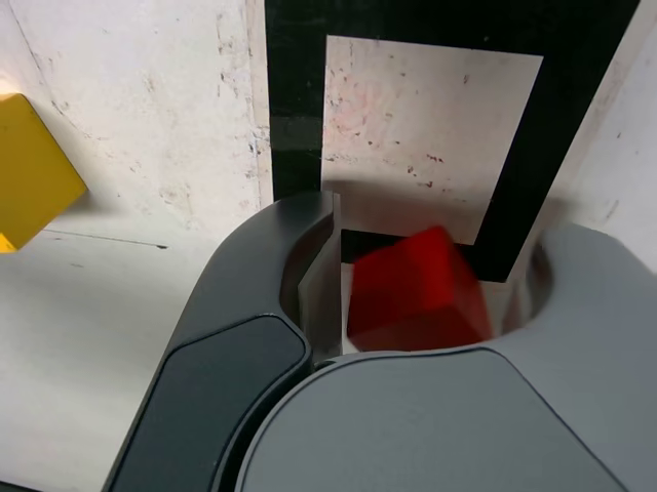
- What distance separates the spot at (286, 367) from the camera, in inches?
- ~3 in
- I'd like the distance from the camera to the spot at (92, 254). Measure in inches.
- ~7 in
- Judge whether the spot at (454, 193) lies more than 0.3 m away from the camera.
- no
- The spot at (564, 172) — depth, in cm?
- ~13 cm
